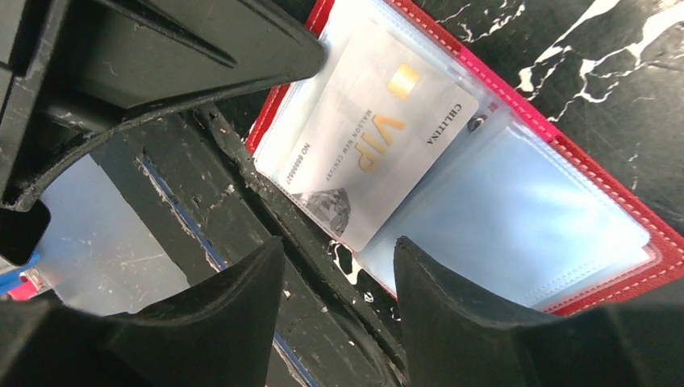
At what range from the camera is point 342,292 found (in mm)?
208

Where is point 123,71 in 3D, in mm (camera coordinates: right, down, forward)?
(-68, -39, 108)

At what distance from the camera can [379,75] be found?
0.131 metres

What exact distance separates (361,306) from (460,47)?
0.146m

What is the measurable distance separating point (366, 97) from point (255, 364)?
0.330 feet

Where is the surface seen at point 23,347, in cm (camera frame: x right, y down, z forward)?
(-2.9, 1.4, 3.2)

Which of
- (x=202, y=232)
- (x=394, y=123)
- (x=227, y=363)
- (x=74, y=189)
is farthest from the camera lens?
(x=74, y=189)

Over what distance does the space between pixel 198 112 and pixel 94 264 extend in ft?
0.944

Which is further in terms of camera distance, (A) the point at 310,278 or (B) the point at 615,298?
(A) the point at 310,278

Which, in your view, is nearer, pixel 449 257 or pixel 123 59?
pixel 123 59

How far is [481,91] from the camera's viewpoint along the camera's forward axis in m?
0.120

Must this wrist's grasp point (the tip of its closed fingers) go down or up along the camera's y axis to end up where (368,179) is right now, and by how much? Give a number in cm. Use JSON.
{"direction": "up", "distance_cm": 2.7}

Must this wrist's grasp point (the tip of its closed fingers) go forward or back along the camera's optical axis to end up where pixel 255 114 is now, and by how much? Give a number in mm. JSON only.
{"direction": "forward", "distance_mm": 35}

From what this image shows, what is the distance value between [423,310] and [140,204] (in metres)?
0.267

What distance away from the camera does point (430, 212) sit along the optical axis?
144 millimetres

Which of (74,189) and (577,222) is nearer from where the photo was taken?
(577,222)

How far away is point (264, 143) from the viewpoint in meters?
0.174

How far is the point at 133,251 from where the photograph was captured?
1.072 feet

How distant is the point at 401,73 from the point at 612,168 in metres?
0.077

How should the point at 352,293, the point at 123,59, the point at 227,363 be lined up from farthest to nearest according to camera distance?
the point at 352,293 → the point at 123,59 → the point at 227,363

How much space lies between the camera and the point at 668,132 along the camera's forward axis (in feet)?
0.338

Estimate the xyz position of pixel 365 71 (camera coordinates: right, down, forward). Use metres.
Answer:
(0.009, -0.048, 0.133)

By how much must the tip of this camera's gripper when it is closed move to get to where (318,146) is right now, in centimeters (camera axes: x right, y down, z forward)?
(-0.9, -4.2, 0.8)

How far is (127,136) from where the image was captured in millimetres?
259

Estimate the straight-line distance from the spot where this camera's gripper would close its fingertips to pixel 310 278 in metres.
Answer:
0.080

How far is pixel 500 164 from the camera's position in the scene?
0.125m

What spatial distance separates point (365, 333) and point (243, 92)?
15.8 cm
